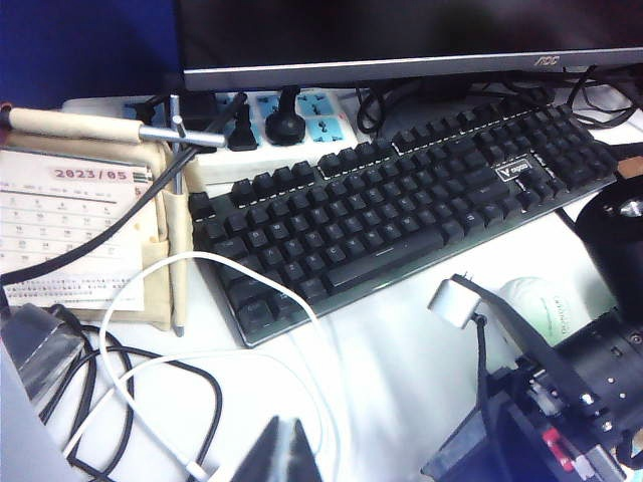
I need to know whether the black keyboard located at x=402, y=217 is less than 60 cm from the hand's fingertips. yes
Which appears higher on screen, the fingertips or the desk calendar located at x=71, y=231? the desk calendar located at x=71, y=231
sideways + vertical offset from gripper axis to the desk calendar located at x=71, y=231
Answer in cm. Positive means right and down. (-15.7, 5.6)
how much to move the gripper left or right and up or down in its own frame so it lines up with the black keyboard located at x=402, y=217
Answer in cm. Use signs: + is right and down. (7.1, 9.8)
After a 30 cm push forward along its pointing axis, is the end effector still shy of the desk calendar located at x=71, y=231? no
